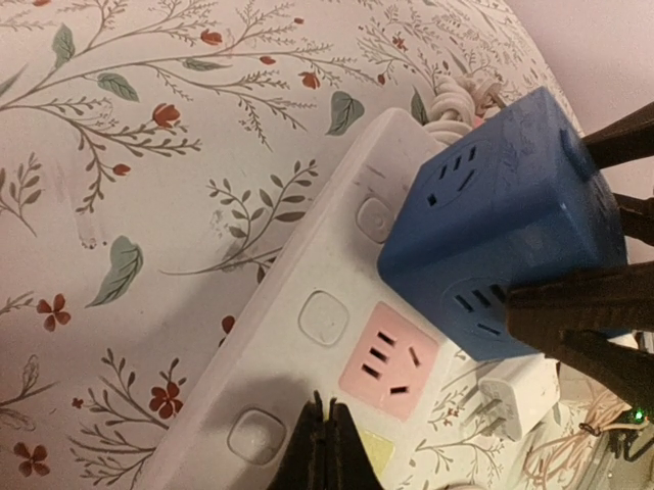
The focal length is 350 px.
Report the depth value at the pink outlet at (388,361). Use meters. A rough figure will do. 0.11
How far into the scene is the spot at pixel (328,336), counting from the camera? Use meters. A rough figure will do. 0.10
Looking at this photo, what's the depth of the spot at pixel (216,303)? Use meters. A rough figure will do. 0.12
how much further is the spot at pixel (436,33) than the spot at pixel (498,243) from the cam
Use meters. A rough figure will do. 0.18
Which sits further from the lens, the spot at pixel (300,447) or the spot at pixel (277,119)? spot at pixel (277,119)
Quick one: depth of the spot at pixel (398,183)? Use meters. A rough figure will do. 0.13
